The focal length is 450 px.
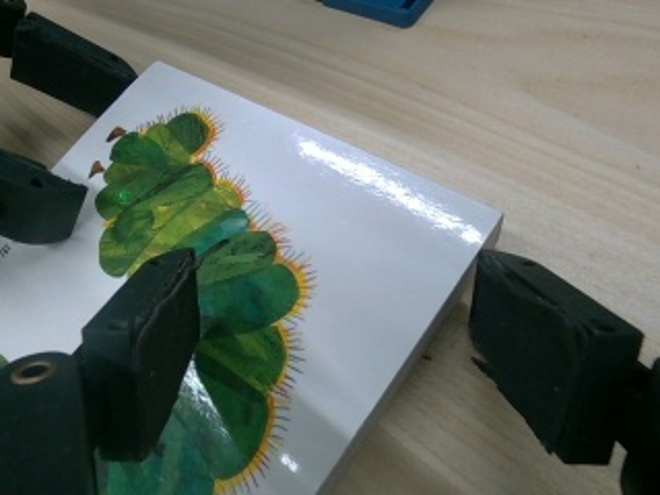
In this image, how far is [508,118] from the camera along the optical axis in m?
0.134

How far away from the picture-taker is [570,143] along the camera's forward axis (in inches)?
4.99

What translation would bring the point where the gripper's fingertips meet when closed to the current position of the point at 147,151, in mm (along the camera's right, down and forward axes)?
(-52, -34, 13)

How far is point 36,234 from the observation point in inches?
3.92

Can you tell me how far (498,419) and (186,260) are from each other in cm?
7.5

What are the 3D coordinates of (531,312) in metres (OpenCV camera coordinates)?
(0.032, 0.010, 0.074)

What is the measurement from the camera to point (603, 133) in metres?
0.126

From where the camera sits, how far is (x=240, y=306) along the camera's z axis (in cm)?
9.3

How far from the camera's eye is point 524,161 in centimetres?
12.7

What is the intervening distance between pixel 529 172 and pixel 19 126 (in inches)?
7.66

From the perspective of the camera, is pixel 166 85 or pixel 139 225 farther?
pixel 166 85

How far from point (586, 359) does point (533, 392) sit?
0.013m

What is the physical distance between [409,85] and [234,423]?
0.115m

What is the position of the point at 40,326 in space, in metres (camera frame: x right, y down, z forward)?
(-0.069, 0.019, 0.101)

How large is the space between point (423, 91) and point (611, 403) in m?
0.107

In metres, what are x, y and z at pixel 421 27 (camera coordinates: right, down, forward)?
(0.031, -0.076, 0.157)

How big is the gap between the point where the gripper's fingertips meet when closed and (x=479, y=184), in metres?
0.049

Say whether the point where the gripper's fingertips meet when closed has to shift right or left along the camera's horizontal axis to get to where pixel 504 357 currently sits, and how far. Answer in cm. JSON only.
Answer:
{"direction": "right", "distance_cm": 3.1}

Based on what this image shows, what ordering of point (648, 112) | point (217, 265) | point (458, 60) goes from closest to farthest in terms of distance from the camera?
point (217, 265) → point (648, 112) → point (458, 60)

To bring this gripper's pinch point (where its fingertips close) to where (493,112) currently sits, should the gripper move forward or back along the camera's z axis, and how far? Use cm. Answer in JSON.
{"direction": "forward", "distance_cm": 2.3}

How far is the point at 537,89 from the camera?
5.37 inches

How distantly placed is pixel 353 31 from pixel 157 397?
14.4cm

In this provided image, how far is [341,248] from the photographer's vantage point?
0.094 m

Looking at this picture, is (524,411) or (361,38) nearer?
(524,411)

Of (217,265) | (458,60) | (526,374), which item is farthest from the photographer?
(458,60)

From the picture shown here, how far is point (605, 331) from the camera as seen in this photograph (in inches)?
2.50

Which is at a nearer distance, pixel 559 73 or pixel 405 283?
pixel 405 283
